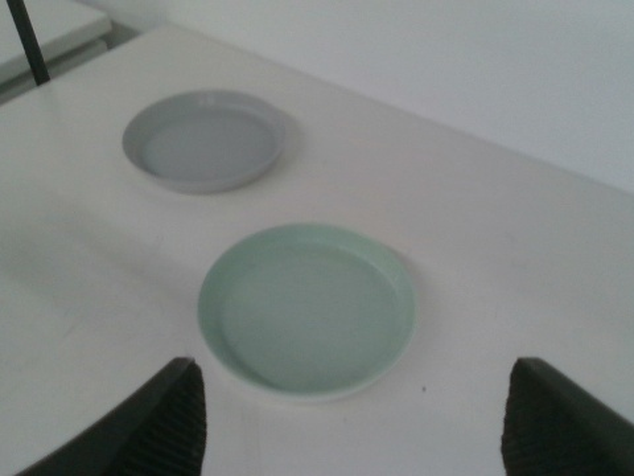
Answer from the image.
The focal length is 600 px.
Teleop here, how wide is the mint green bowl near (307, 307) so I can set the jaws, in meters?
Close to 0.185 m.

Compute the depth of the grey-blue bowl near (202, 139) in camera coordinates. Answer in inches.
It's about 27.9 in away.

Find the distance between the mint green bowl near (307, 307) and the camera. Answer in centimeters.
About 52.4 cm.

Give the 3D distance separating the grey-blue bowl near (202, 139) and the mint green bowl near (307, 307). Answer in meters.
They're about 0.287 m apart.

